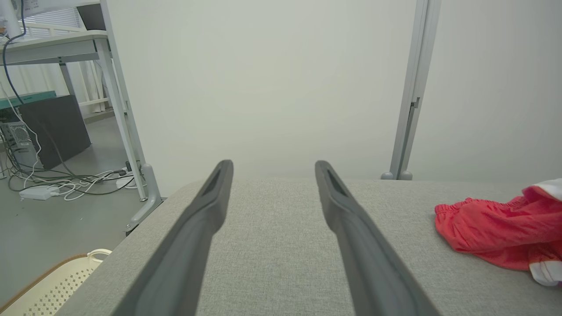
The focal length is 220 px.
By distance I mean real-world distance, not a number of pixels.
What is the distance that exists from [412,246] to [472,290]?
2.91 inches

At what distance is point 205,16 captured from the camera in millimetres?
639

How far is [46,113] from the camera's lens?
134.0 cm

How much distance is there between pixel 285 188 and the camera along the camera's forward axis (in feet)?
1.484

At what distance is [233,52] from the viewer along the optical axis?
668 mm

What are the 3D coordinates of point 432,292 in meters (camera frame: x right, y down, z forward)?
(0.167, 0.156, 0.229)

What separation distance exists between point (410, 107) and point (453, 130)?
16.4 centimetres

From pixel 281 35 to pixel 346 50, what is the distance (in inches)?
7.82

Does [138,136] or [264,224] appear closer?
[264,224]

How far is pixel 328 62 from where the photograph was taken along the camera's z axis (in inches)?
25.31

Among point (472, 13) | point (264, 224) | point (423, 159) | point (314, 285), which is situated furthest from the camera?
point (423, 159)

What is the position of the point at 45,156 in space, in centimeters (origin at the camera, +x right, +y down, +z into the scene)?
(-156.4, 2.7, 133.7)

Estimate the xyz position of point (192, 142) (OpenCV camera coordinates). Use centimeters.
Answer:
(-33.8, -3.5, 81.0)

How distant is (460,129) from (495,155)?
161mm

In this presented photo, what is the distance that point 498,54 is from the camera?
58.1cm

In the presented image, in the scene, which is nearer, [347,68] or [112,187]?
[347,68]

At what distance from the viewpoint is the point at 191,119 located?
77.4cm

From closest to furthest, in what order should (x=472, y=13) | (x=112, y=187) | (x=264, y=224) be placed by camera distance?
(x=264, y=224), (x=472, y=13), (x=112, y=187)

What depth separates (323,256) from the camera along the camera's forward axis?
28.0 centimetres

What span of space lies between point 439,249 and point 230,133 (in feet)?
2.176

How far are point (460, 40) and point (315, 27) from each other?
412 millimetres

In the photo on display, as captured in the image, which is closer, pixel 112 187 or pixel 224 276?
pixel 224 276

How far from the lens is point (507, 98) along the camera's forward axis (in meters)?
0.620
